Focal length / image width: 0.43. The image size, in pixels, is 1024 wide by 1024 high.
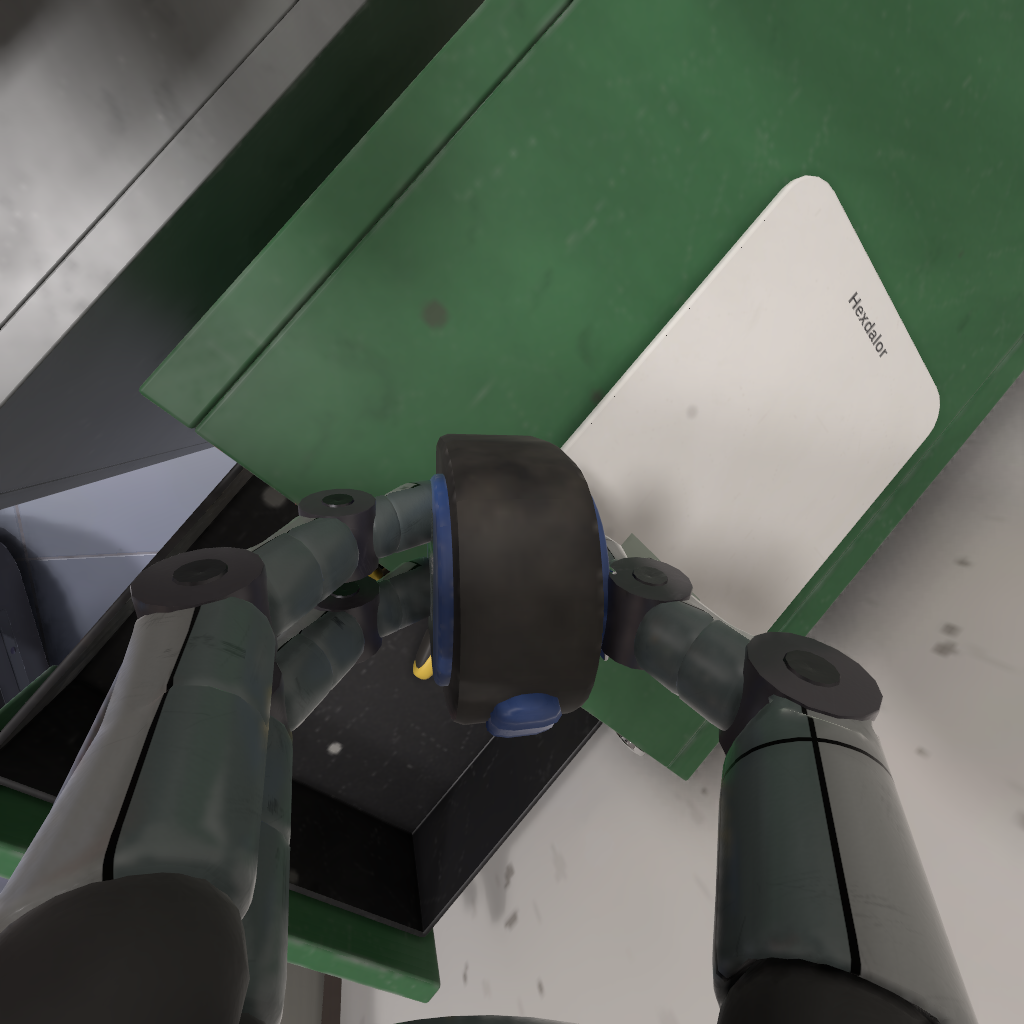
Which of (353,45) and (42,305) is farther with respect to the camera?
(353,45)

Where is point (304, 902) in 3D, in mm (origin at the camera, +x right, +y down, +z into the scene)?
(-129, 243, 292)

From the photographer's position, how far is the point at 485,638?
0.093m

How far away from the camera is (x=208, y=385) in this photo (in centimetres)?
17.9

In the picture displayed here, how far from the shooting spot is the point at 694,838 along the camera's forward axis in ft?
1.011

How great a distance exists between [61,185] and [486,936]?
0.534 m

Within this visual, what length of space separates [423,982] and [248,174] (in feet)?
1.602

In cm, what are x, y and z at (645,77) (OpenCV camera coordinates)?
(5.7, -18.7, 20.2)

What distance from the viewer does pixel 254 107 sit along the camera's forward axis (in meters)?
0.212

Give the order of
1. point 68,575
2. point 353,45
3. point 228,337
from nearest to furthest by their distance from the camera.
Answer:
point 228,337, point 353,45, point 68,575

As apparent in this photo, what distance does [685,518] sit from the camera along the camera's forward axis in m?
0.236

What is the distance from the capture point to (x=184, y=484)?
86.1 cm

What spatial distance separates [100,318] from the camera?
222 millimetres

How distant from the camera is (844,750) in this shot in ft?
0.203

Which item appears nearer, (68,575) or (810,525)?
(810,525)

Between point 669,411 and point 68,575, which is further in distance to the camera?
point 68,575

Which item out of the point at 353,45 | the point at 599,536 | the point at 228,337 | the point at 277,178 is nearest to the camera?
the point at 599,536

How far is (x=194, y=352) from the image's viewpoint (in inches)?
6.89

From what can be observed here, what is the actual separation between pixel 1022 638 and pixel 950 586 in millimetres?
45

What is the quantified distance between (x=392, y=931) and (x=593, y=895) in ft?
0.460

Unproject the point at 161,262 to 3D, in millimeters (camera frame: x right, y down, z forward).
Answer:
(-172, -123, 230)

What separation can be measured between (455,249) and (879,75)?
0.238 m

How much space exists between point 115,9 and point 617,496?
0.292m
